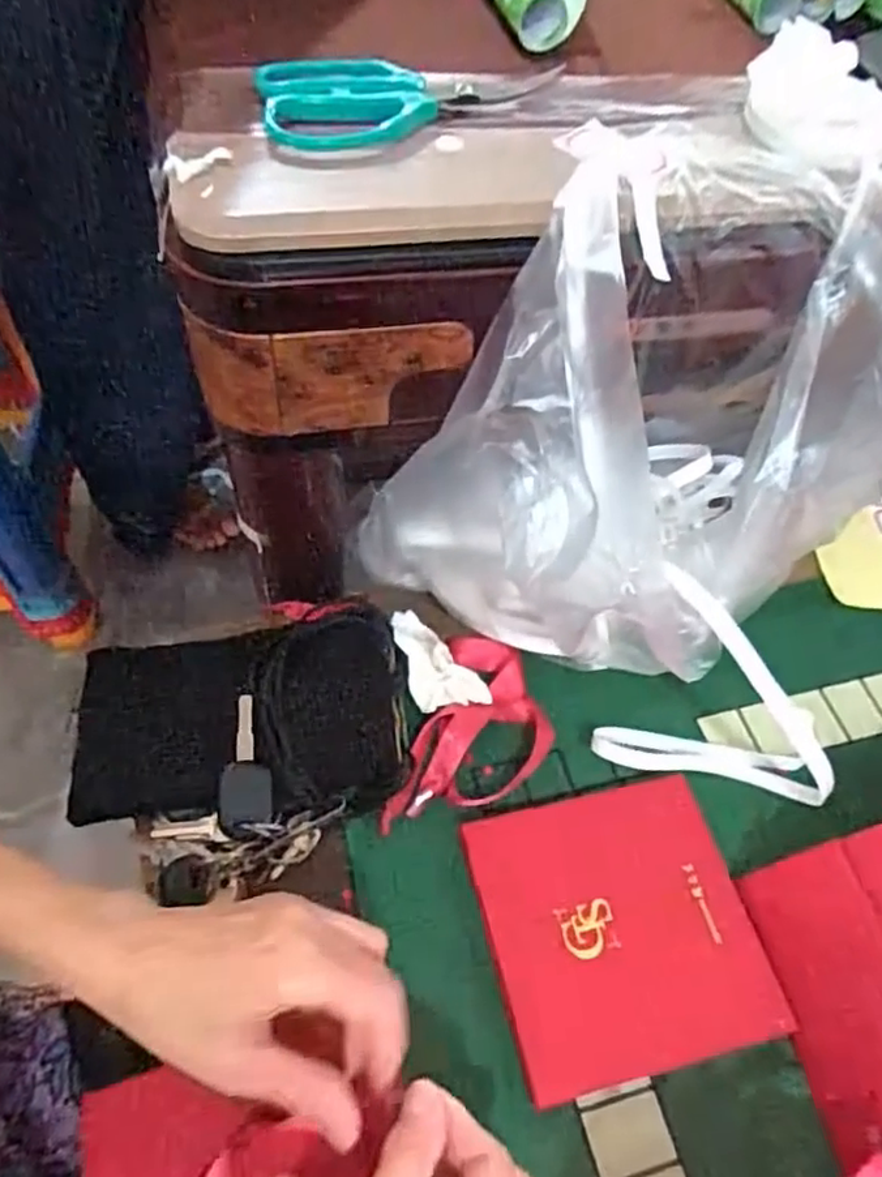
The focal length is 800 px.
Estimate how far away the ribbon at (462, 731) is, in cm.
49.1
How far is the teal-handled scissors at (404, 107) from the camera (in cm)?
39.8
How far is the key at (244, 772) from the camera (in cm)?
45.4
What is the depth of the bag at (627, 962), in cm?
43.4
